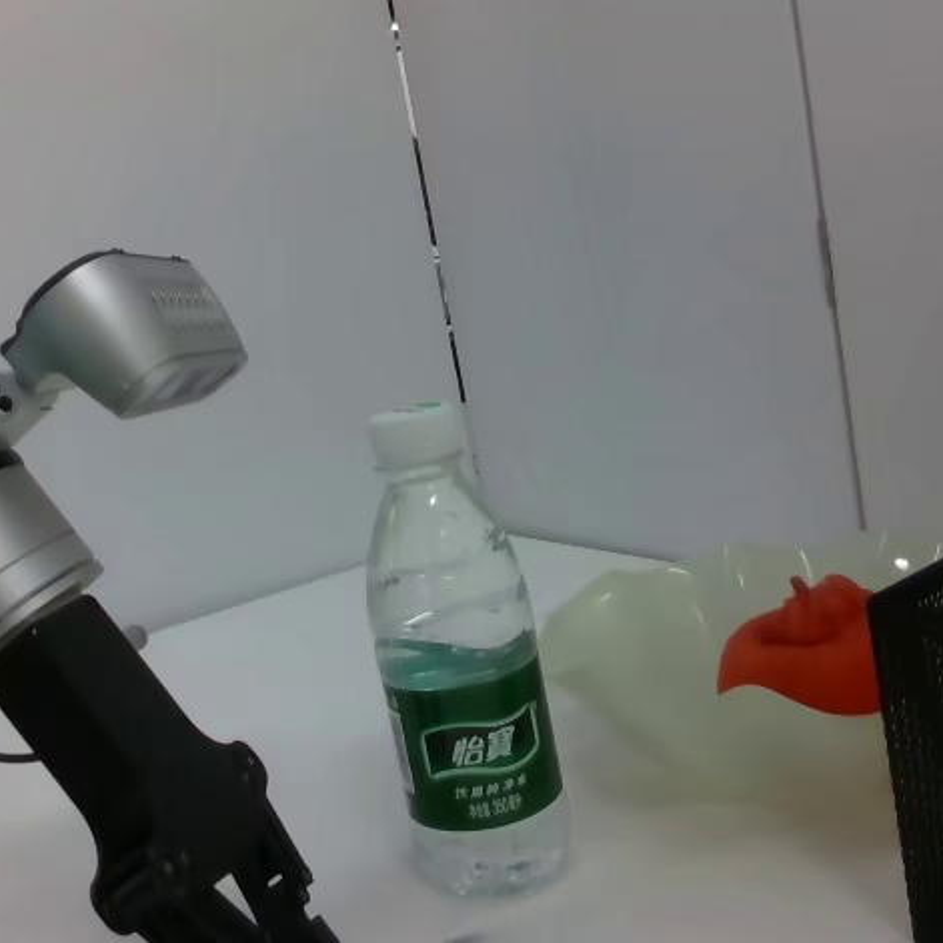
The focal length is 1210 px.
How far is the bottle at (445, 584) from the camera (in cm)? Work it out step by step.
Actual size ≈ 17.8 cm
Edge pixels: (413, 407), (502, 893)
Size in pixels = sqrt((502 - 413)^2 + (893 - 407)^2) = 494 px
Depth = focal length * actual size / size in pixels = 1210 * 17.8 / 494 = 43.6 cm
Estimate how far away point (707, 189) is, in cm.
71.5
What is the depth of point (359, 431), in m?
0.989
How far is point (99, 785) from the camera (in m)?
0.345
